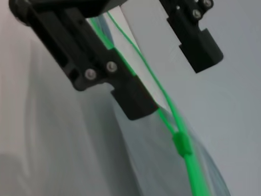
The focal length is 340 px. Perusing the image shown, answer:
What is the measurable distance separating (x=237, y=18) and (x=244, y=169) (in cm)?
19.8

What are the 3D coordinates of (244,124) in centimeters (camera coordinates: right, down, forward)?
(14.6, 3.4, 43.6)

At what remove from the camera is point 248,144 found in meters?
0.43

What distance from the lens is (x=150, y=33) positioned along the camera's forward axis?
0.54 m

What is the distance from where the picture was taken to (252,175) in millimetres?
427

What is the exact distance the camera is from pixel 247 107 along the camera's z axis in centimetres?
43.4

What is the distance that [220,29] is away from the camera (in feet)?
1.53

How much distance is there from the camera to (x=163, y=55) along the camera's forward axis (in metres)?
0.53

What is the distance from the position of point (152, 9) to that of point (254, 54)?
0.615 feet

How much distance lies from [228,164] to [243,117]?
0.07 metres

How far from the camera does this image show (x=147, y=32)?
21.46 inches

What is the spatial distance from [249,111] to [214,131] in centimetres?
5.7

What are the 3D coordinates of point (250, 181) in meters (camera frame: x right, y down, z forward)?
(0.150, 0.104, 0.428)

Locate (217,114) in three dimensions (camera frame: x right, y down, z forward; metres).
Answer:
(0.118, 0.023, 0.462)

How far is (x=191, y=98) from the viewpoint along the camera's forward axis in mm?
491

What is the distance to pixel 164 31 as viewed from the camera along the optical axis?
0.53 meters

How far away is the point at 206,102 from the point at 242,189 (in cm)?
12.2

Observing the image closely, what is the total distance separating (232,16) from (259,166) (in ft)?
0.65
